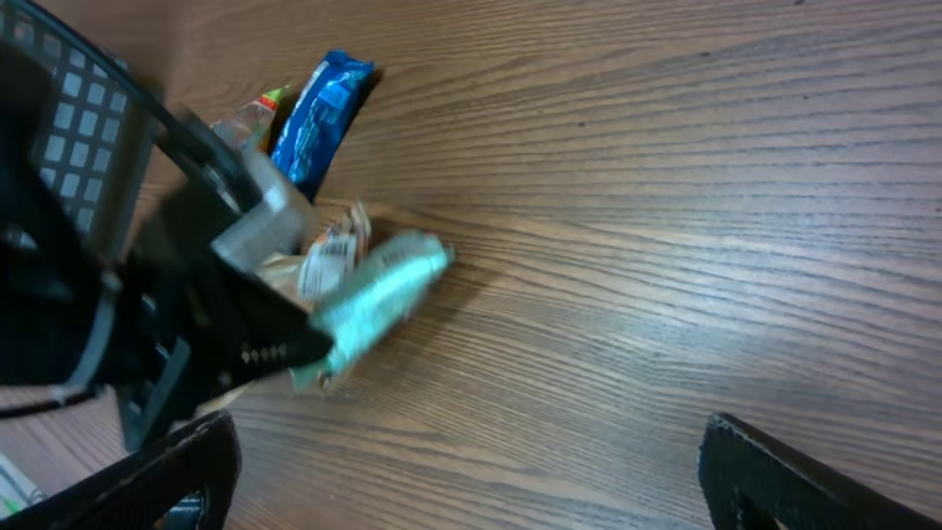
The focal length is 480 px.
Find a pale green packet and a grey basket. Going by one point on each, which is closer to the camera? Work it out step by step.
Pale green packet: at (380, 289), depth ≈ 28.4 cm
Grey basket: at (96, 130), depth ≈ 53.9 cm
Depths: 28.4 < 53.9
Answer: pale green packet
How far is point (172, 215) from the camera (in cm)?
21.7
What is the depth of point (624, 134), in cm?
30.9
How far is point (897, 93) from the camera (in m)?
0.242
